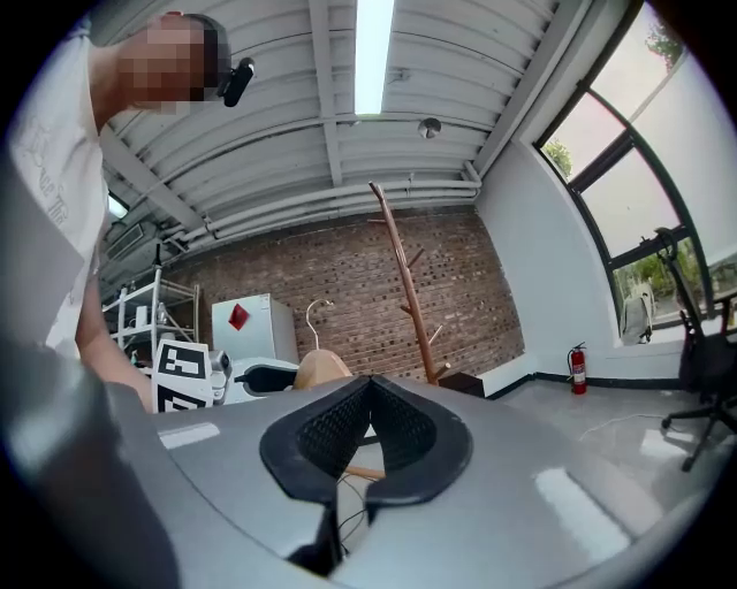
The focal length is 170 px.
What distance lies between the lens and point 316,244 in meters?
1.908

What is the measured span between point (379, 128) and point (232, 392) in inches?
81.18

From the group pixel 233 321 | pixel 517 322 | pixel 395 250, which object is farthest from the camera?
pixel 517 322

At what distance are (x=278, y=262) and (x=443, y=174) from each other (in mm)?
2432

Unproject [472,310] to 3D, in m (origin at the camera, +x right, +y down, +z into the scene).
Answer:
(1.155, 0.242, 1.823)

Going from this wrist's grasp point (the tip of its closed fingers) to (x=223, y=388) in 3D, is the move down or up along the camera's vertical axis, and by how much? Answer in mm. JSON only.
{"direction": "down", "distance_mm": 58}

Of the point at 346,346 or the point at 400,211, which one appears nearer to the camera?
the point at 346,346

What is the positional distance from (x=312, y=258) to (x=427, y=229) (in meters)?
1.427

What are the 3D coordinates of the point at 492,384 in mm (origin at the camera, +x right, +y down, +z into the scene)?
(1355, 1082, 1581)

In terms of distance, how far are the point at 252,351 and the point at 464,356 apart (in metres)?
1.968

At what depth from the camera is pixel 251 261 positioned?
181.0 cm

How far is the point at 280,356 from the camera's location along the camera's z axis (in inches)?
44.06

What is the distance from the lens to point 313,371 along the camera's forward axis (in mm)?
193

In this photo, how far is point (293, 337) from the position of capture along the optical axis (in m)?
1.517

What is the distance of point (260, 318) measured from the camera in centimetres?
108.6

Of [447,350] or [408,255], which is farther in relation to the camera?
[408,255]

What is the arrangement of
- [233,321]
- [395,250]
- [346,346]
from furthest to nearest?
[346,346] > [233,321] > [395,250]

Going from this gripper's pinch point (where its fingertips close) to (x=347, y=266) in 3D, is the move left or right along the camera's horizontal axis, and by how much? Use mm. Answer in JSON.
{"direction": "left", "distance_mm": 261}

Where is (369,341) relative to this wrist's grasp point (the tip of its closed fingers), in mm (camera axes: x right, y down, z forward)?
(-21, 464, 1573)

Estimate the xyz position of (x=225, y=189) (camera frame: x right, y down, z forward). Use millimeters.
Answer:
(-1650, -1125, 1443)

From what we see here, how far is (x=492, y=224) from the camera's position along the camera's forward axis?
2.013m

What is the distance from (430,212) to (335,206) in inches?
48.15

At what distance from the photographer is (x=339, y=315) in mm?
1724

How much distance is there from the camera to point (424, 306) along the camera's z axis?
1801 mm

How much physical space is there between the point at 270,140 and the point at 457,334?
8.848 feet

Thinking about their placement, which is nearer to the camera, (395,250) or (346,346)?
(395,250)

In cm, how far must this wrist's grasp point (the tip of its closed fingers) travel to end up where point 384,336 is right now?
165.4
